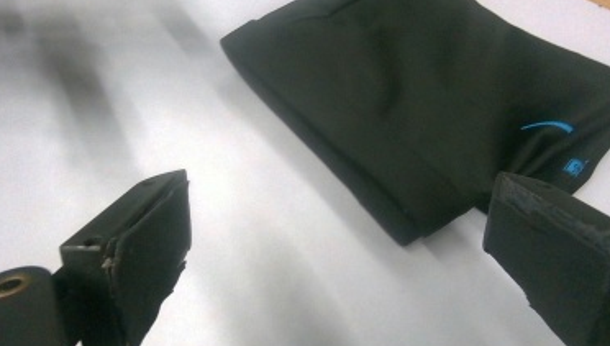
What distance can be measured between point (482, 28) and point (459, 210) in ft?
0.503

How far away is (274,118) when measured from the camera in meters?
0.221

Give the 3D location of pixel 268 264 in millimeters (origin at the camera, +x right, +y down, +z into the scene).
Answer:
(-18, 43, 168)

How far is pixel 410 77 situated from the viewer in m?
0.206

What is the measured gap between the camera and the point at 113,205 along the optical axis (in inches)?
2.92

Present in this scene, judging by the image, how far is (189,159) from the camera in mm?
205

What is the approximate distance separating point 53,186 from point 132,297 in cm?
17.1

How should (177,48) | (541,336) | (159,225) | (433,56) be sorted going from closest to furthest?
(159,225) → (541,336) → (433,56) → (177,48)

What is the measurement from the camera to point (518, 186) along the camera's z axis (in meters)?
0.082

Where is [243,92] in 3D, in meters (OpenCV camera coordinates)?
(-0.041, -0.053, 0.235)

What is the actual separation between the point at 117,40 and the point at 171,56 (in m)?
0.052

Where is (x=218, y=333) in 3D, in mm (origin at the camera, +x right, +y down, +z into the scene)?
(-37, 68, 152)

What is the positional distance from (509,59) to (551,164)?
0.083 m

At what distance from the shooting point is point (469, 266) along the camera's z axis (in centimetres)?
16.4

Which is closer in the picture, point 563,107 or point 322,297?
point 322,297

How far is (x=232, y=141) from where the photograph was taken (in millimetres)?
211

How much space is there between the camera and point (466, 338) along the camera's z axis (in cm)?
14.7

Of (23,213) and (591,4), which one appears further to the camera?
(591,4)

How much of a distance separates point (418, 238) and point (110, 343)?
14.0 cm

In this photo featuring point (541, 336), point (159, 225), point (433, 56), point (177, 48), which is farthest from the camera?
point (177, 48)

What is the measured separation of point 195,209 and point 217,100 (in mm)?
80

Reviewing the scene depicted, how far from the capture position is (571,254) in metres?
0.068

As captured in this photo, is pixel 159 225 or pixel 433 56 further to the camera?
pixel 433 56
